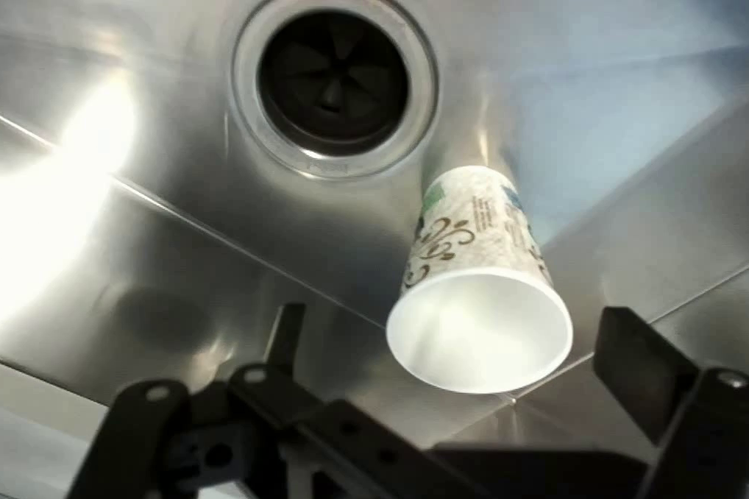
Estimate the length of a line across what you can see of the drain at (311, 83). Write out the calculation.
True size ≈ 8.9 cm
Edges: (257, 83), (408, 83)
Apparent size = 408 - 257 = 151 px
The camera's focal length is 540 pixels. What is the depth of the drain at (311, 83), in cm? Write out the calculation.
Depth = focal length · true size / apparent size = 540 · 8.9 / 151 = 31.8 cm
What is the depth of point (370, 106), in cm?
32.8
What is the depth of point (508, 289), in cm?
24.8
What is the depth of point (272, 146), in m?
0.341
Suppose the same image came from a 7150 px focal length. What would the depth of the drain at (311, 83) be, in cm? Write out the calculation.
Depth = focal length · true size / apparent size = 7150 · 8.9 / 151 = 421.4 cm
